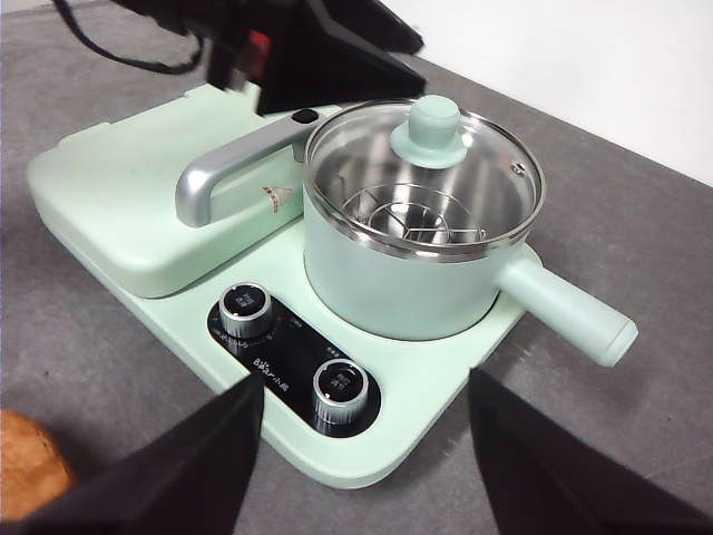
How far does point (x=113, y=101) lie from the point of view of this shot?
Approx. 60 cm.
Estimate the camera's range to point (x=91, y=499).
Approx. 7 cm.
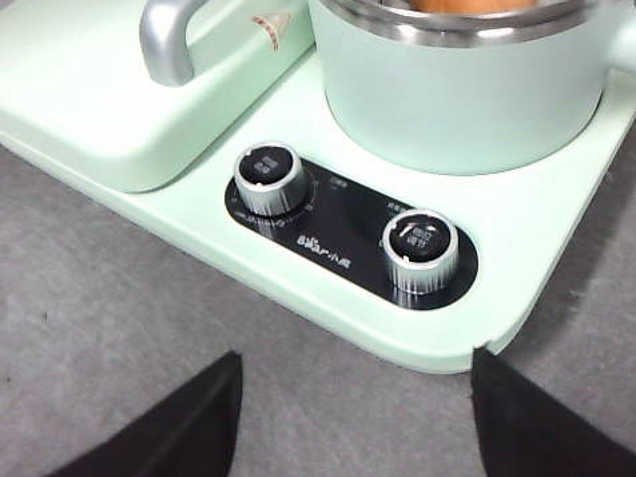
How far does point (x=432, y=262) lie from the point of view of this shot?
Approx. 25 cm.
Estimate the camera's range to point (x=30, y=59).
Approx. 35 cm.
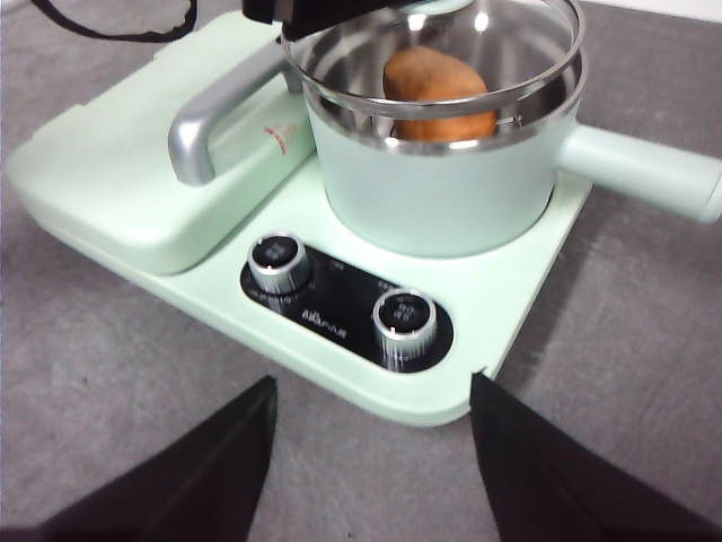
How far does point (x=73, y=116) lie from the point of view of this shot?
Approx. 38 cm.
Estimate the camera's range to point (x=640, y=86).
Approx. 49 cm.
